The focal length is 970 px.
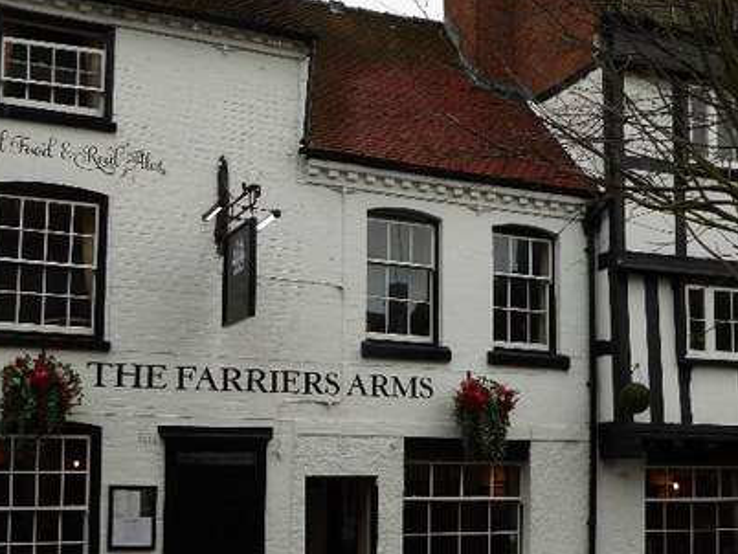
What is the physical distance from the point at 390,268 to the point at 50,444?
16.9ft

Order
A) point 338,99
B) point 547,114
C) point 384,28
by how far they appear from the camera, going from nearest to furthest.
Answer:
point 547,114
point 338,99
point 384,28

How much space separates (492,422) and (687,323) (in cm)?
368

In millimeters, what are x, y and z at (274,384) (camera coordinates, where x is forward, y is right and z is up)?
(12499, -1225, -1404)

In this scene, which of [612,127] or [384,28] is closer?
[612,127]

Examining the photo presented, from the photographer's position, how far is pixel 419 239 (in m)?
14.0

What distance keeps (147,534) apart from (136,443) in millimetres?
1121

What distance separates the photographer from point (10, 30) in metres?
12.3

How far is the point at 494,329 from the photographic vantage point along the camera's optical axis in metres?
14.1

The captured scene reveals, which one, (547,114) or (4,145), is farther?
(4,145)

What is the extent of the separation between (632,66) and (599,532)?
663 centimetres

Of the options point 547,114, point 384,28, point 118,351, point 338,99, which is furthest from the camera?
point 384,28

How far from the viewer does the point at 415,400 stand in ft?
43.5

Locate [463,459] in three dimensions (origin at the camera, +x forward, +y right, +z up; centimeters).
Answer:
(1332, 133, -256)

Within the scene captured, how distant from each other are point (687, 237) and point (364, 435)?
228 inches

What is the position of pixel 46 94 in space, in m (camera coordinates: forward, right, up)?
(12.46, -4.01, 2.24)

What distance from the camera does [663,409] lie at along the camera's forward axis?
14.1 meters

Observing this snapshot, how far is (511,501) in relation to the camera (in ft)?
45.3

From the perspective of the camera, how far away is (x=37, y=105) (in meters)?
12.1

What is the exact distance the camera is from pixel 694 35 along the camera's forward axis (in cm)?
799

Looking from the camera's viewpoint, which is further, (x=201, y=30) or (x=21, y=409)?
(x=201, y=30)

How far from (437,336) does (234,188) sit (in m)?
3.48

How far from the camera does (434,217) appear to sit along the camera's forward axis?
1391 centimetres
